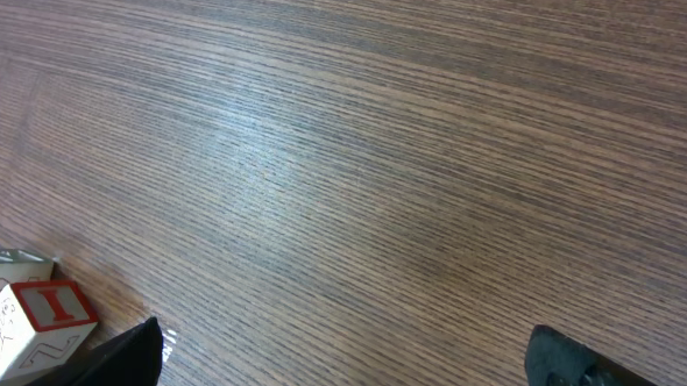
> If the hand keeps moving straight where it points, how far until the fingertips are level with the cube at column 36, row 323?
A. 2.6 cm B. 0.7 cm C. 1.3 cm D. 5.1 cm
D.
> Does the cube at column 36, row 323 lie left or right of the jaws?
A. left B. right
A.
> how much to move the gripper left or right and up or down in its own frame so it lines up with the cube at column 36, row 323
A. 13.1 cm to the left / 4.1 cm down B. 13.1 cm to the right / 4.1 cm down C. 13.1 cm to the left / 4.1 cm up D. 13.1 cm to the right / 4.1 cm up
A.
